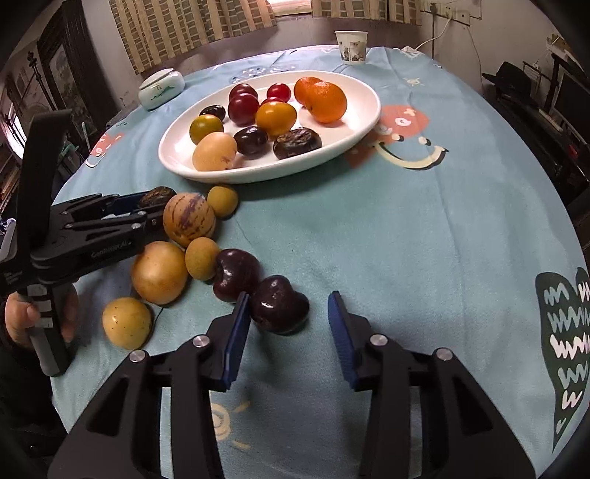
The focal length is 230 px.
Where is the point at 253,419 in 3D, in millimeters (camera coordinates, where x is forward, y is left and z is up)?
(95, 21, -98)

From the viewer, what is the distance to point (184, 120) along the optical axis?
254 millimetres

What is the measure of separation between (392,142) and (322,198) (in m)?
0.102

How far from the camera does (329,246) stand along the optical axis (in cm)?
14.7

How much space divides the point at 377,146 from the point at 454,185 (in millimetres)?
83

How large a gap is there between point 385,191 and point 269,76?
0.274 m

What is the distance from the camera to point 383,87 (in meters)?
0.269

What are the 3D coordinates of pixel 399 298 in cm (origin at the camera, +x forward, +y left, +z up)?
(11.7, -6.2, -3.3)

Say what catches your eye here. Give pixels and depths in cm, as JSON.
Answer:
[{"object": "dark plum", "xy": [280, 306], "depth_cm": 10.9}, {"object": "white oval plate", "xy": [354, 140], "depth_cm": 16.0}, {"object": "teal patterned cloth", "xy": [424, 240], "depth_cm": 13.4}]

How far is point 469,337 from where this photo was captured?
0.296 feet

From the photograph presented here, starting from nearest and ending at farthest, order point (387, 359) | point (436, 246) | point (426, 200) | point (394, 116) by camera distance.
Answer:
point (387, 359), point (436, 246), point (426, 200), point (394, 116)

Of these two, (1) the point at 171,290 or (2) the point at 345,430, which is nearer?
(2) the point at 345,430

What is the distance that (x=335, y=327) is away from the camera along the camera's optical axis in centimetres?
10.2

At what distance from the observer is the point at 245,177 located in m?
0.158

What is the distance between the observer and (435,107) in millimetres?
216

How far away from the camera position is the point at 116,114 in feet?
3.622

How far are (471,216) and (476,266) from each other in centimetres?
4.4

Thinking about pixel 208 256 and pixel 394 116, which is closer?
pixel 208 256
